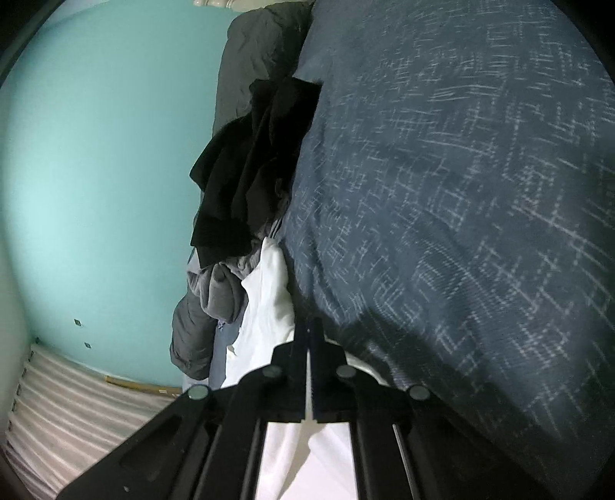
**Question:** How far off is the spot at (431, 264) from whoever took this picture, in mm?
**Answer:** 99mm

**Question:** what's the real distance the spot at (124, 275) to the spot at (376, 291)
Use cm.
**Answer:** 149.0cm

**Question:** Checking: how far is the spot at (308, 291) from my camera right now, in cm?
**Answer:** 20.7cm

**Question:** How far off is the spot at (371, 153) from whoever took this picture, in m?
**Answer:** 0.153m

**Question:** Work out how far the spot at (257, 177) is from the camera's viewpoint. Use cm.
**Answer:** 32.5cm

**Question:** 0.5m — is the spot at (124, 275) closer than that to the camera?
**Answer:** no

